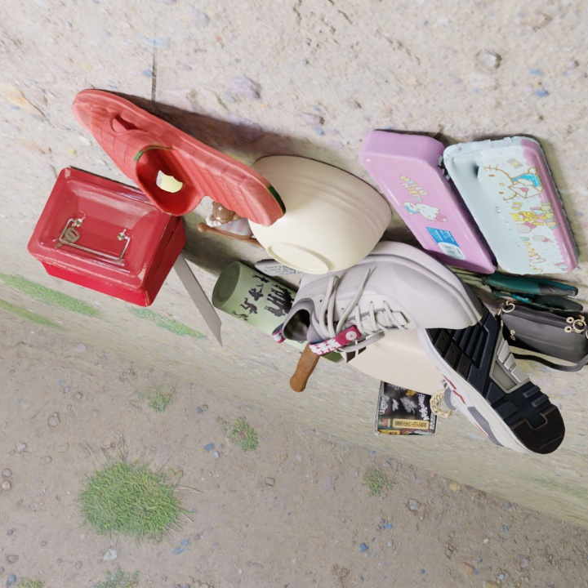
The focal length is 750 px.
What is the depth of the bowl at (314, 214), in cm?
75.2
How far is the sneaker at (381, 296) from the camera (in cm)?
80.2
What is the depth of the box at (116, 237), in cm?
96.1
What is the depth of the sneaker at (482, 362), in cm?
89.2
